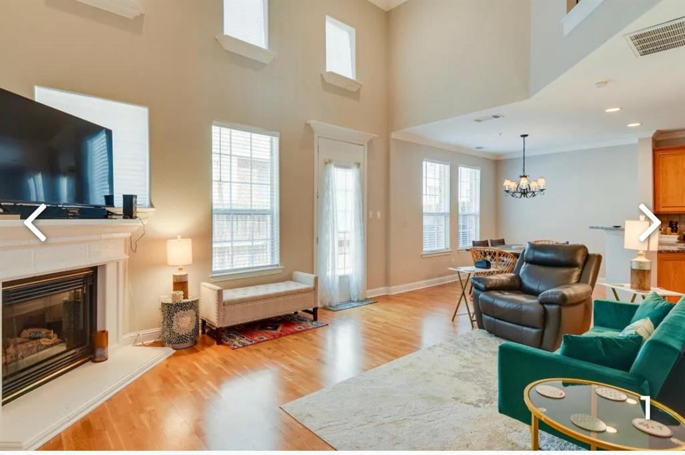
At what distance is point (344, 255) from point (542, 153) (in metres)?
5.28

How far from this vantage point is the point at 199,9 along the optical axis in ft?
13.4

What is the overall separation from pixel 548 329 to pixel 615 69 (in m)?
2.63

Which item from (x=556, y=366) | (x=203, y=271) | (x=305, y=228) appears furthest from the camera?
(x=305, y=228)

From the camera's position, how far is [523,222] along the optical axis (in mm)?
8164

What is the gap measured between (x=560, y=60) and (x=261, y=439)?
439cm

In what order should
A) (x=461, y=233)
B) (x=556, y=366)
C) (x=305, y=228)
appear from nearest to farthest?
(x=556, y=366) < (x=305, y=228) < (x=461, y=233)

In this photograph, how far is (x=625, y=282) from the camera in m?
4.75

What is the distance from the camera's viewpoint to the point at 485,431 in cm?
219

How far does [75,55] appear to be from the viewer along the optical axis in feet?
10.9

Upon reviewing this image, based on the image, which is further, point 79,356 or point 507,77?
point 507,77

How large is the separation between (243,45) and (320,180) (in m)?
2.00

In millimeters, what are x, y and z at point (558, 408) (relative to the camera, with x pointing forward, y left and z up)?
(1595, -969, -813)

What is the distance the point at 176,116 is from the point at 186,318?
2196 millimetres

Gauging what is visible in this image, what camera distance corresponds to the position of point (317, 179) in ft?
17.1

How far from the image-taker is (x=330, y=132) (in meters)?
5.36

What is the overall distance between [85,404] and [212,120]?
3049mm

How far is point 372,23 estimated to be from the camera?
6.00 m

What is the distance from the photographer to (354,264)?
18.8 feet

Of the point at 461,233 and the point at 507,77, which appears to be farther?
the point at 461,233

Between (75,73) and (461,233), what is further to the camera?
(461,233)

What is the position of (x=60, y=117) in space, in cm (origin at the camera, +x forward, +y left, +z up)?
(284, 226, 88)

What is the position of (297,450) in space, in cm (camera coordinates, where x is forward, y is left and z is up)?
(203, 26, -128)
